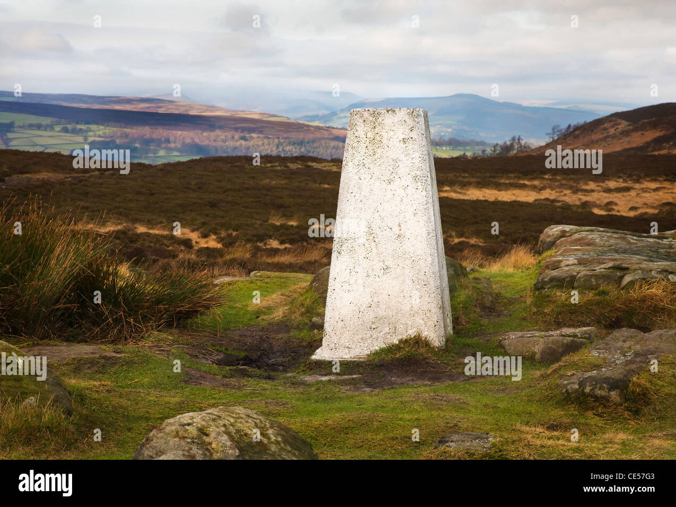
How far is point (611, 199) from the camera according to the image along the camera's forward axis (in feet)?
131

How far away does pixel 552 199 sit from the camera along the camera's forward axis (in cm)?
4063

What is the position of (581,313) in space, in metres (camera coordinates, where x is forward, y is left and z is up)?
(8.35, -3.33, -0.82)

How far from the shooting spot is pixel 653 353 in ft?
18.6

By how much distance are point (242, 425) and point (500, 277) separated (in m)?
9.41

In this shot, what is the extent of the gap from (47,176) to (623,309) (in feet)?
130

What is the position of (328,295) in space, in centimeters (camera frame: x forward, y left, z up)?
(793, 12, -54)

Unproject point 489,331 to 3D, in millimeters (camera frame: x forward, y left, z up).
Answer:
(8497, -2102, -1081)

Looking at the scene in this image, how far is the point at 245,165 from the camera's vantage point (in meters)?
53.3

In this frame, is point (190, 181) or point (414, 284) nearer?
point (414, 284)

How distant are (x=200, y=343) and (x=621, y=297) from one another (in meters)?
5.66

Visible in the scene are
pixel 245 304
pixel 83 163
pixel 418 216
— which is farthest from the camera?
pixel 83 163

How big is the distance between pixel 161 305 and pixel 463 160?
57.1m

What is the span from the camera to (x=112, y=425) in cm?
445

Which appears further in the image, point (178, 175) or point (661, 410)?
point (178, 175)

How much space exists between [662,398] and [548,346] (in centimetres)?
213

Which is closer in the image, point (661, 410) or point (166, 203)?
point (661, 410)

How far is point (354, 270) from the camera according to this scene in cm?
774

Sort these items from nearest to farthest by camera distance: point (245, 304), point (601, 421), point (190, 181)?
point (601, 421) < point (245, 304) < point (190, 181)

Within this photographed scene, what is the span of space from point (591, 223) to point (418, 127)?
24.4 meters

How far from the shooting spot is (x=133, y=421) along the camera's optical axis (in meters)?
4.61

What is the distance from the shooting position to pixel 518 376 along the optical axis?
6.41 meters

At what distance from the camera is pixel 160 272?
386 inches
